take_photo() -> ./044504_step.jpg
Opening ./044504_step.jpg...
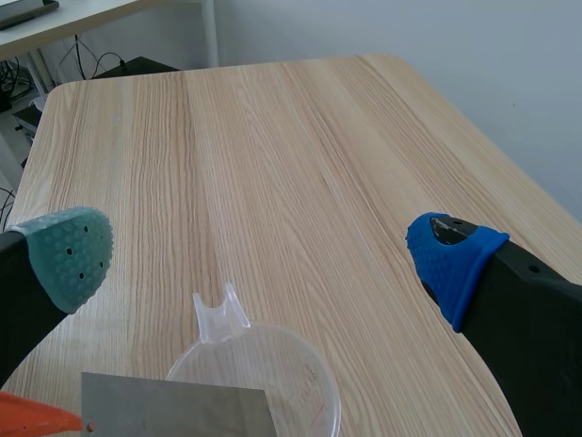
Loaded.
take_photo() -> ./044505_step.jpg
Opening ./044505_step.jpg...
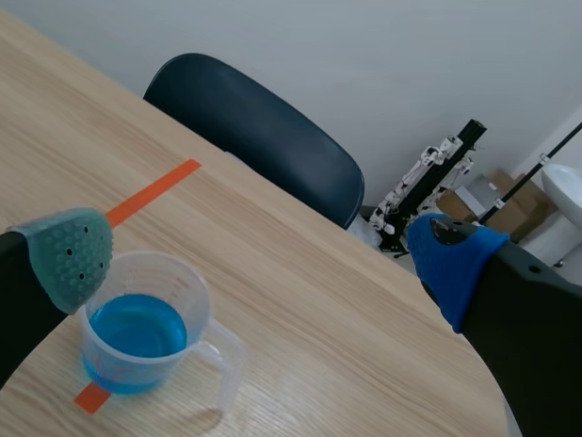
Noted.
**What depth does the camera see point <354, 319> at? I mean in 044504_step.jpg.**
About 32.2 cm.

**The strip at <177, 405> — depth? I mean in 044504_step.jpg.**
About 19.6 cm.

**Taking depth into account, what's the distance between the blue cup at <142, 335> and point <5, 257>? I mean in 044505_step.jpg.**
About 27.1 cm.

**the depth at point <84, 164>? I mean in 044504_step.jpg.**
About 46.2 cm.

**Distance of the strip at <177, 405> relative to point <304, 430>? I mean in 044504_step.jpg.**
About 10.7 cm.

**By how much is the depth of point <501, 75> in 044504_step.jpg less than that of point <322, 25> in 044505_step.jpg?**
39.0 cm.

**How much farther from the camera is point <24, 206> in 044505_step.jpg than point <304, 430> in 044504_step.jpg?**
11.2 cm.

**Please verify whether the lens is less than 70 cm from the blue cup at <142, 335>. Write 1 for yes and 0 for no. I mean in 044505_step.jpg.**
1

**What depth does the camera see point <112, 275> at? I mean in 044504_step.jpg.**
About 34.8 cm.

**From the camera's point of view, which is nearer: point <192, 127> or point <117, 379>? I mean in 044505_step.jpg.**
Point <117, 379>.

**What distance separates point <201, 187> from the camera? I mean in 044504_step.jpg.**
About 43.5 cm.

